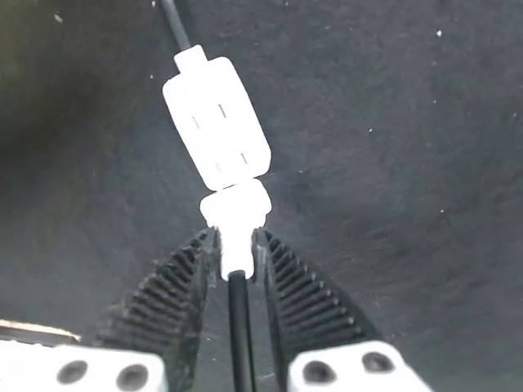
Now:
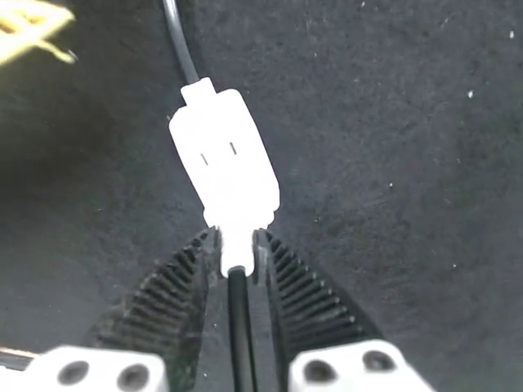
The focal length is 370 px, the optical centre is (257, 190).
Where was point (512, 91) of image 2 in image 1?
[480, 28]
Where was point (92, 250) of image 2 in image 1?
[89, 214]
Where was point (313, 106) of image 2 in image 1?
[290, 54]
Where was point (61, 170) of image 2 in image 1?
[54, 134]
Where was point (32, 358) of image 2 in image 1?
[37, 332]
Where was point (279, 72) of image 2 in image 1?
[255, 21]
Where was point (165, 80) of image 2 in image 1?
[147, 36]
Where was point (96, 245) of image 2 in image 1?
[93, 209]
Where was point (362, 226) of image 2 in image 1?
[347, 175]
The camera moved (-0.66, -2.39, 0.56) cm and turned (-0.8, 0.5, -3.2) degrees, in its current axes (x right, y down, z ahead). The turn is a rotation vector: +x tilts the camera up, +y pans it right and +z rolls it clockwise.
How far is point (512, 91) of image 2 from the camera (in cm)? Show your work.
Same point in image 1: (480, 28)
Lens distortion: small
Corrected for the turn = (480, 28) rotated by (0.8, -0.5, 3.2) degrees = (486, 35)
Shift in y = 35 − 91 = -56 px
Pixels from centre = 35 − 190 = -155 px
Depth = (focal length × move down − pixels from centre × move ahead) / shift = (370 × (-2.39) − (-155) × 0.56) / (-56) = (-884.3 − (-86.8)) / (-56) = -797.5 / (-56) = 14.2 cm
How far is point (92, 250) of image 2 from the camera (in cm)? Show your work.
Same point in image 1: (89, 214)
Lens distortion: small
Corrected for the turn = (89, 214) rotated by (0.8, -0.5, 3.2) degrees = (84, 199)
Shift in y = 199 − 250 = -51 px
Pixels from centre = 199 − 190 = 9 px
Depth = (focal length × move down − pixels from centre × move ahead) / shift = (370 × (-2.39) − 9 × 0.56) / (-51) = (-884.3 − 5.04) / (-51) = -889.34 / (-51) = 17.4 cm
